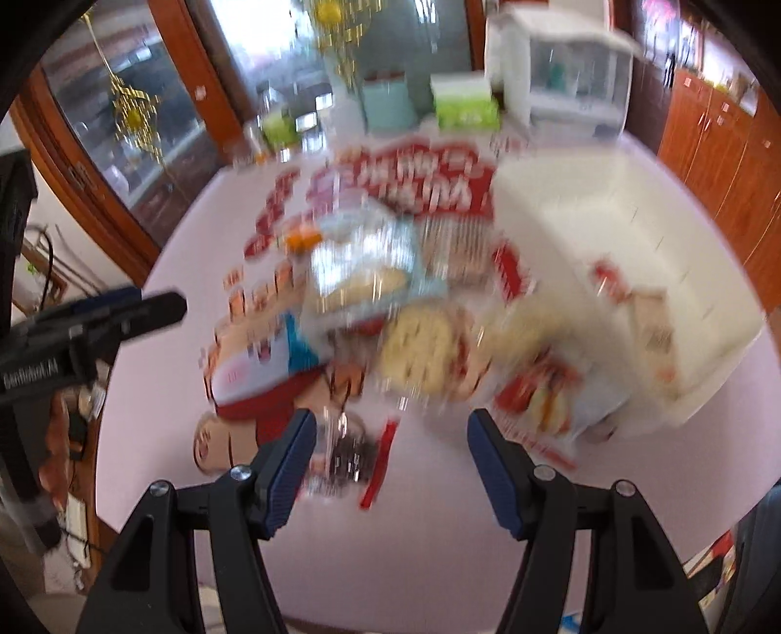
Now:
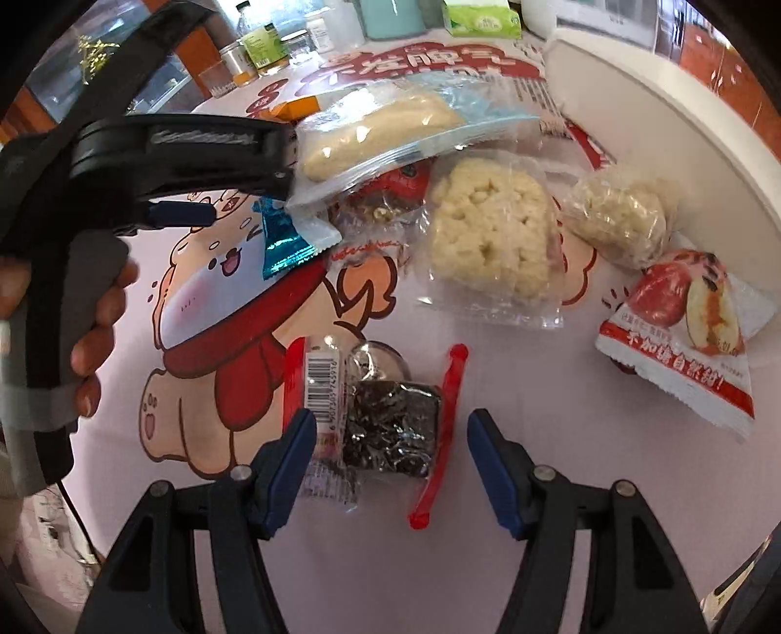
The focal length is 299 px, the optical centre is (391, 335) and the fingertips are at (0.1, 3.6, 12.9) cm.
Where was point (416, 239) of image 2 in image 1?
[374, 356]
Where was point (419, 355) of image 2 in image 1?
[373, 421]
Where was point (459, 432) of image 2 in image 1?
[391, 463]
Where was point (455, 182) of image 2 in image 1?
[398, 324]
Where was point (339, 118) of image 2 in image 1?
[330, 276]
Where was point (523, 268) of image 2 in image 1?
[427, 382]
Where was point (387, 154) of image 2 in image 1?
[357, 313]
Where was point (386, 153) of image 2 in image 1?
[356, 312]
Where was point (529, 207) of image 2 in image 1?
[438, 344]
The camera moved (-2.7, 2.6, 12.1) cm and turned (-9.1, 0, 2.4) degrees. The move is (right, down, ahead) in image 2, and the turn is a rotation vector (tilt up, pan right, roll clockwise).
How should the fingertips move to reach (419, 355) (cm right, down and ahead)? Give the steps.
Match in image 1: (373, 421)
Lens distortion: small
Corrected for the turn = (373, 421) rotated by (9.1, 0, -2.4) degrees = (376, 372)
Parallax in x = 376 - 419 = -43 px
Pixels from centre = 376 - 391 = -15 px
Depth = (focal length * move right - pixels from centre * move ahead) / parallax = (299 * (-2.7) - (-15) * 12.1) / (-43) = (-807.3 - (-181.5)) / (-43) = -625.8 / (-43) = 14.6 cm
Right of the camera = (x - centre x) * depth / focal length = (419 - 391) * 14.6 / 299 = 1.4 cm
Down from the camera = (y - centre y) * depth / focal length = (355 - 335) * 14.6 / 299 = 1.0 cm
Offset = (right, down, depth) - fingertips = (1.4, 1.0, 14.6) - (0.1, 3.6, 12.9) = (1.3, -2.6, 1.7) cm
Is that point where the fingertips would close? no
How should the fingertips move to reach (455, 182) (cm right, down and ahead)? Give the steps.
Match in image 1: (398, 324)
Lens distortion: too large to triangulate
Depth by eye ≈ 13.0 cm
Right of the camera ≈ 3.1 cm
Down from the camera ≈ -7.5 cm
Offset = (right, down, depth) - fingertips = (3.1, -7.5, 13.0) - (0.1, 3.6, 12.9) = (3.0, -11.1, 0.1) cm
Is that point where the fingertips would close? no
